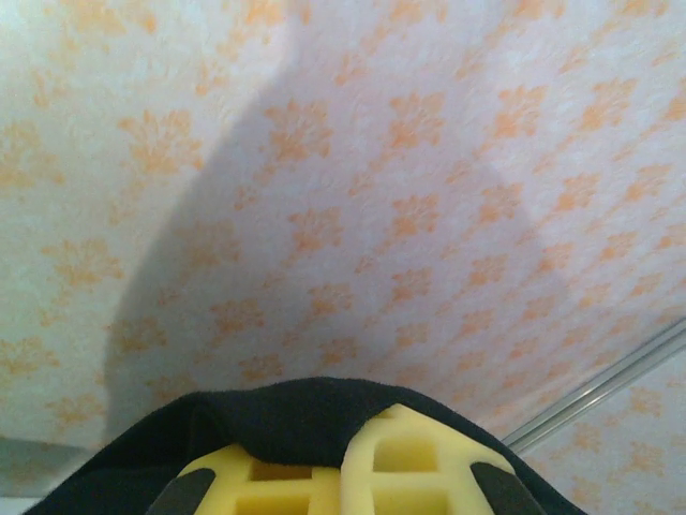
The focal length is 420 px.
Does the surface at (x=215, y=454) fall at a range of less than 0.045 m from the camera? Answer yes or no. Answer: no
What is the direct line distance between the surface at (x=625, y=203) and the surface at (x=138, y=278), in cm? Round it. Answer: around 52 cm
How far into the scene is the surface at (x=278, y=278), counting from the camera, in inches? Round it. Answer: around 16 in
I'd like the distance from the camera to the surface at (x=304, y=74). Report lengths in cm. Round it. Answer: around 28 cm
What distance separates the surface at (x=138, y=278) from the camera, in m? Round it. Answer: around 0.35 m
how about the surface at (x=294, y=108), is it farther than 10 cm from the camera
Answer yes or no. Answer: yes
